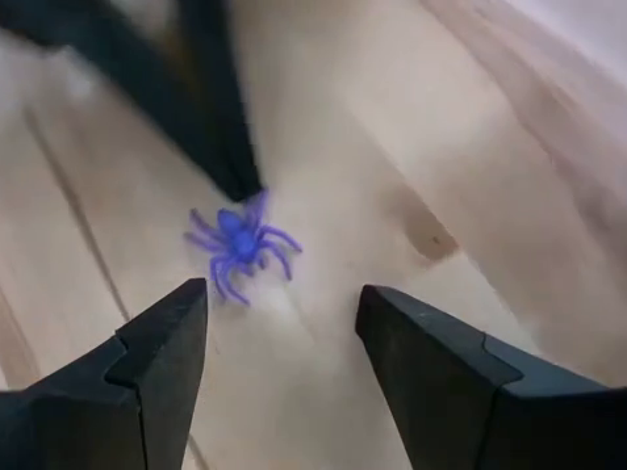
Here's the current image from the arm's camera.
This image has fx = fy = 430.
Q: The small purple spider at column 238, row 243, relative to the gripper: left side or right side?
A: Left.
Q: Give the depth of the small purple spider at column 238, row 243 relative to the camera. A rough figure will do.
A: Roughly 12 centimeters.
